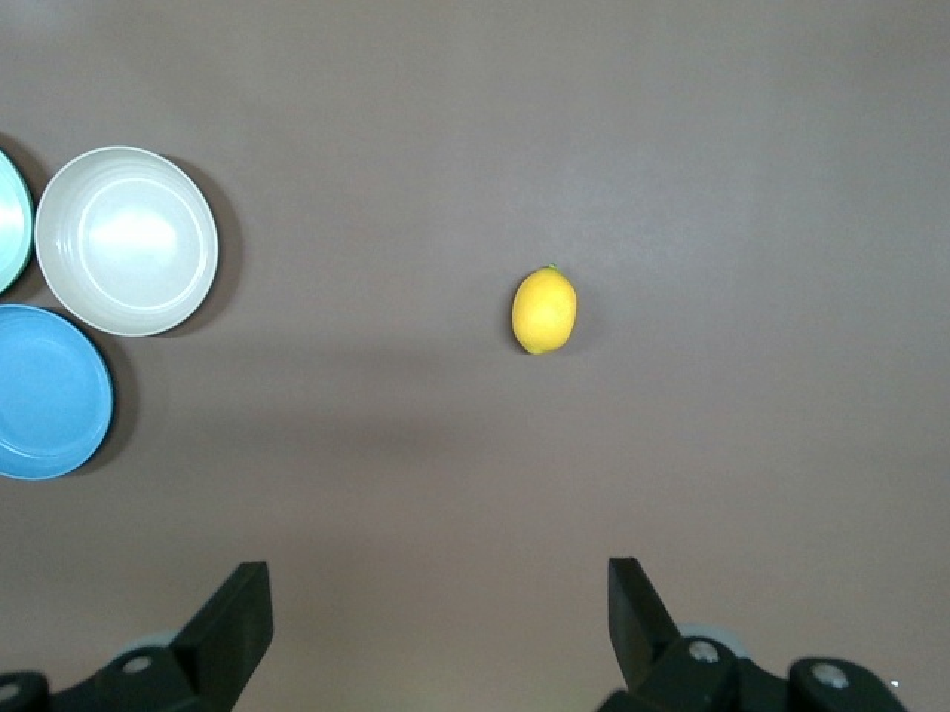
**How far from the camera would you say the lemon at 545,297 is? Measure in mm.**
564 mm

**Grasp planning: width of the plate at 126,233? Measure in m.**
0.196 m

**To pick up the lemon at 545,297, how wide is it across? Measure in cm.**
6.2 cm

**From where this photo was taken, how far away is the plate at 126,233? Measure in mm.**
615 mm

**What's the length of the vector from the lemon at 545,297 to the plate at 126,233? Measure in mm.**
454 mm

